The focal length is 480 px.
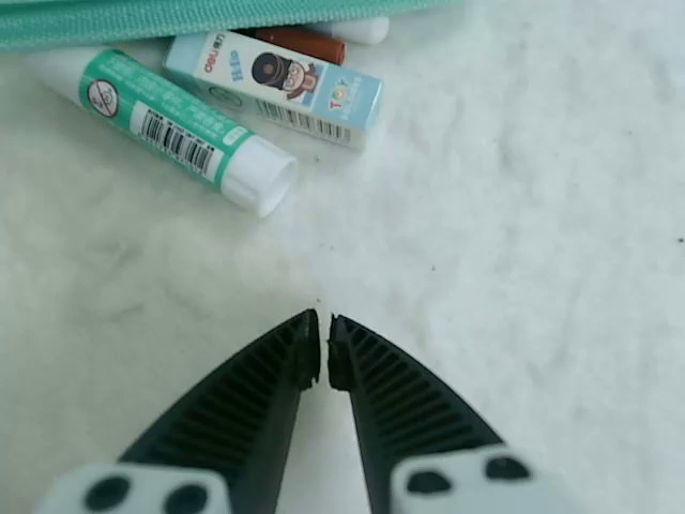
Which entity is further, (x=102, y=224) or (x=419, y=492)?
(x=102, y=224)

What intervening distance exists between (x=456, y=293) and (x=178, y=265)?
9.6 centimetres

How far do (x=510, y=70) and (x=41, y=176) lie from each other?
0.556 feet

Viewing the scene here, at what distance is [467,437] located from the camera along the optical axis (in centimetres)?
8.9

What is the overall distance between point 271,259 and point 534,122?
0.347ft

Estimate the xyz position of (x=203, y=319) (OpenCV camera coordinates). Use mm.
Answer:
(-50, 21, 164)

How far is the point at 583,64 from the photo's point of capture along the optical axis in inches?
6.92

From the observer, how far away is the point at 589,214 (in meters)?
0.17

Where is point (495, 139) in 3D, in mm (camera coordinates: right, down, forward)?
(51, -42, 173)

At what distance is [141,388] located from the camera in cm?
16.0

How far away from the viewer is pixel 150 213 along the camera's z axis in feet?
0.55

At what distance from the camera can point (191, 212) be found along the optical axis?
0.17m

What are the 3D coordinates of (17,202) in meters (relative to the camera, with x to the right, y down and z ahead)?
(-0.114, -0.019, 0.165)

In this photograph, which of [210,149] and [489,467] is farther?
[210,149]

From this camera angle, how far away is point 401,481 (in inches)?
2.98

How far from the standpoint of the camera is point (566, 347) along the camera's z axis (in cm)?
16.5

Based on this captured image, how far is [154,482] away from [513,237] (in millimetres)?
135

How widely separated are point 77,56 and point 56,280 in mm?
73

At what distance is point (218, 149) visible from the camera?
0.483ft

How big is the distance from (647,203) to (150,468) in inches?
6.82
